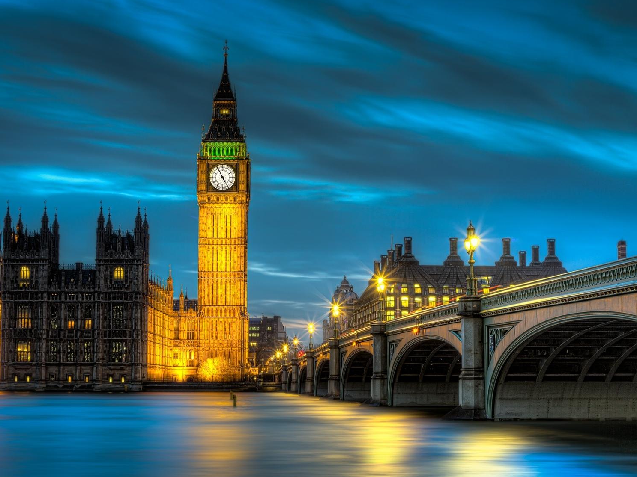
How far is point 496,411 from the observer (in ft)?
155

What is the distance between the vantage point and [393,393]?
73.0 m

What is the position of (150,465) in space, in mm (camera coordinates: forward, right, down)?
(27944, -4627, 6256)

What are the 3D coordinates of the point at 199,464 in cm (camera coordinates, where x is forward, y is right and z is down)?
(2776, -325, 620)

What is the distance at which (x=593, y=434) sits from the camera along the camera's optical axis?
39254 millimetres

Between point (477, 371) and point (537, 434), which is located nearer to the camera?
point (537, 434)

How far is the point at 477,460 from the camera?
2867cm

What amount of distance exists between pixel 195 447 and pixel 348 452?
565 centimetres

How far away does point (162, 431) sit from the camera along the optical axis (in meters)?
45.6

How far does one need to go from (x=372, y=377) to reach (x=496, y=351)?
99.8ft

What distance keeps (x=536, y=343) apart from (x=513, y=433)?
6037 millimetres

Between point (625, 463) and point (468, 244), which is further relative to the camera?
point (468, 244)

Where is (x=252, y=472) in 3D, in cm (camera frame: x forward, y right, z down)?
(2561, -168, 593)

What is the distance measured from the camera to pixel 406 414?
6067 cm

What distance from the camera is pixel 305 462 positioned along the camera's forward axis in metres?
28.9

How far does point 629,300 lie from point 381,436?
13.1 meters

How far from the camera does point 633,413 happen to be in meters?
48.9

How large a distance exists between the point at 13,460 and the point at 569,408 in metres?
29.2

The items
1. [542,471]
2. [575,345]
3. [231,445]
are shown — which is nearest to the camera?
[542,471]

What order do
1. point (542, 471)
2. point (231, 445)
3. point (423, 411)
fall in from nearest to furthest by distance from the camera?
point (542, 471) < point (231, 445) < point (423, 411)

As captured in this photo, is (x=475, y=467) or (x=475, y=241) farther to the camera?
(x=475, y=241)

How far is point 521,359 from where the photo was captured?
45969mm

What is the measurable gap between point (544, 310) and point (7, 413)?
3886cm
